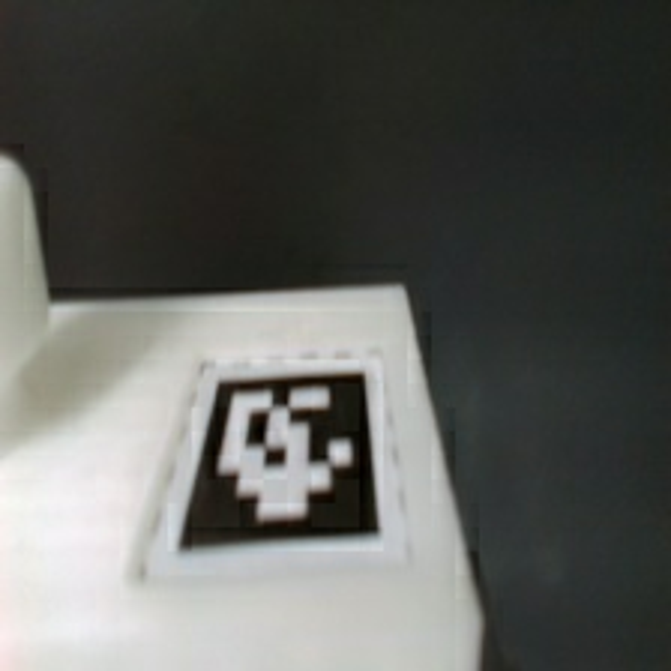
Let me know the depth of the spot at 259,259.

around 146 mm

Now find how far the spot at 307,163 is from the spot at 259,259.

around 22 mm

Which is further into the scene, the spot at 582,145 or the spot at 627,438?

the spot at 627,438

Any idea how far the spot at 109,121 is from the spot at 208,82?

around 30 mm

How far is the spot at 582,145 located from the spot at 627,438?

around 61 mm

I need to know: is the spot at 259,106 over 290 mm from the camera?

nope

